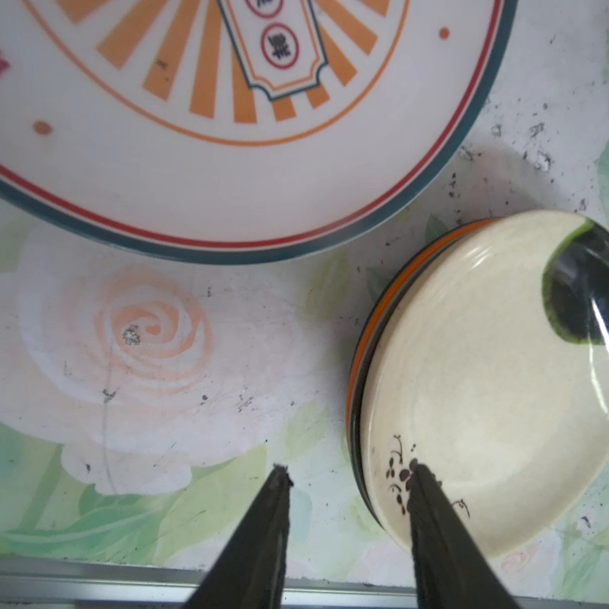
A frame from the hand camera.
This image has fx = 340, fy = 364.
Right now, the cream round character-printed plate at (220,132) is 10.3 centimetres from the gripper tips.
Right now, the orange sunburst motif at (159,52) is 12.4 centimetres from the gripper tips.
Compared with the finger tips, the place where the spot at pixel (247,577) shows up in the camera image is lower.
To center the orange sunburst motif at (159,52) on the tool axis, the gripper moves 5.1 centimetres left and 10.1 centimetres up.
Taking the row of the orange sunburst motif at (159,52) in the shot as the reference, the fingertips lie below it.
